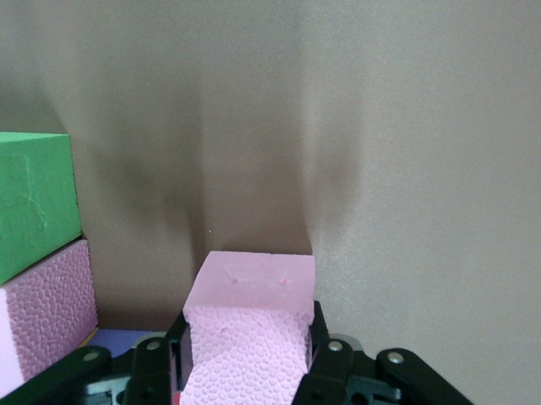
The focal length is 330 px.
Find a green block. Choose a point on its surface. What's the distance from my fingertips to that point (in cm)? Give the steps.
Where the fingertips would meet: at (252, 329), depth: about 16.4 cm
Green block: at (40, 221), depth: about 16.1 cm
Ahead = object depth - fingertip depth = 16.1 - 16.4 = -0.3 cm
Right of the fingertips: about -10.5 cm
Down from the fingertips: about -5.5 cm
Distance = sqrt(ahead^2 + right^2 + down^2) = sqrt((-0.3)^2 + (-10.5)^2 + (-5.5)^2) = 11.9 cm
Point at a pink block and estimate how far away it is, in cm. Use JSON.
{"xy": [47, 304], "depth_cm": 16.5}
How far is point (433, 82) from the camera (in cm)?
16.2
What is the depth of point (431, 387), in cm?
9.3
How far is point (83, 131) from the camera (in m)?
0.178
